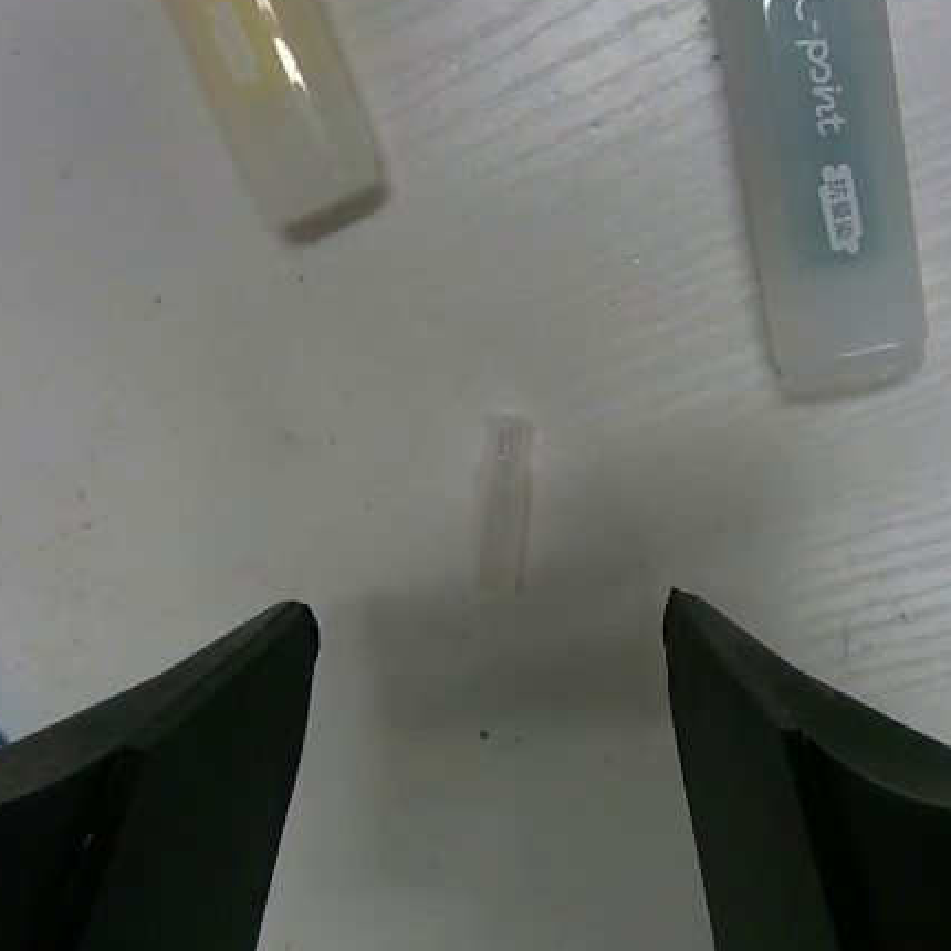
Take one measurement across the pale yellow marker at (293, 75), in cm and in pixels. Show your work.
Real size ≈ 2.4 cm
Edge pixels: (212, 112), (341, 54)
Size in pixels = √((341 - 212)² + (112 - 54)²) = 141 px
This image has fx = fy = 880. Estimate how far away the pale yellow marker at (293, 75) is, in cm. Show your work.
Depth = focal length · real size / size in pixels = 880 · 2.4 / 141 = 15.0 cm
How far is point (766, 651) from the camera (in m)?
0.113
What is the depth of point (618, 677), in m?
0.172
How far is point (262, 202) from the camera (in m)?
0.154
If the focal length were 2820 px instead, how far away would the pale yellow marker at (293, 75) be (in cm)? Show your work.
Depth = focal length · real size / size in pixels = 2820 · 2.4 / 141 = 48.0 cm
